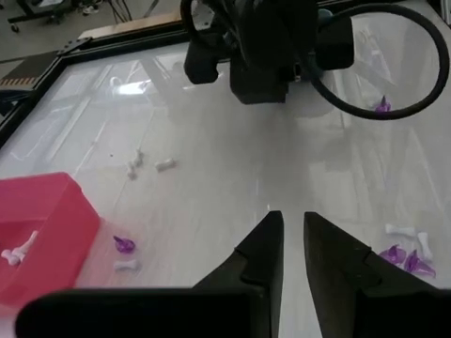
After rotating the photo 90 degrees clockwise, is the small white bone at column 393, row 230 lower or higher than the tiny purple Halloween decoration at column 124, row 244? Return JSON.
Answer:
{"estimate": "lower"}
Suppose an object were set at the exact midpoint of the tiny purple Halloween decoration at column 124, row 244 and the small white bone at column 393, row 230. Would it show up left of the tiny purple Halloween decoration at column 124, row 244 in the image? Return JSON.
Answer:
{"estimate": "no"}
